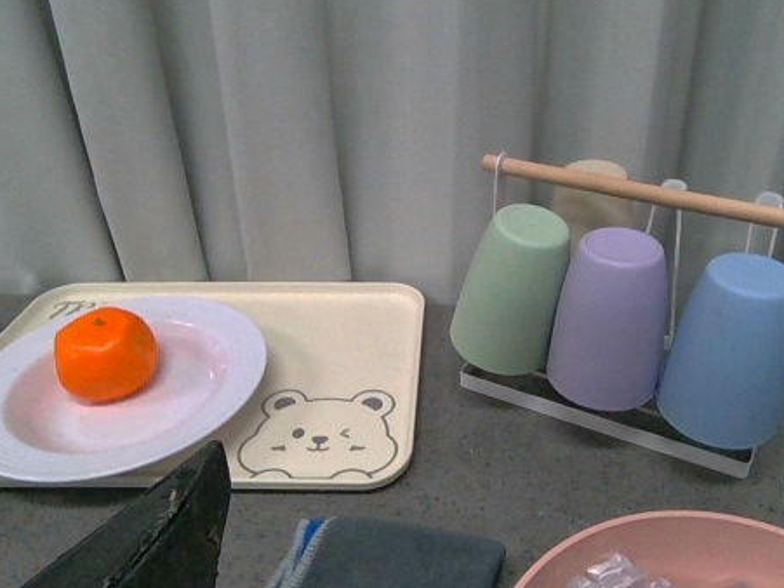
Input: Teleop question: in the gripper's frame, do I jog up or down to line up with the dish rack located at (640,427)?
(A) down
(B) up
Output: (A)
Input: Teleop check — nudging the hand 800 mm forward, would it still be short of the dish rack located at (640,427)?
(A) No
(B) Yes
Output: (A)
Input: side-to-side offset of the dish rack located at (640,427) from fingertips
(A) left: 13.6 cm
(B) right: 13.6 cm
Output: (B)
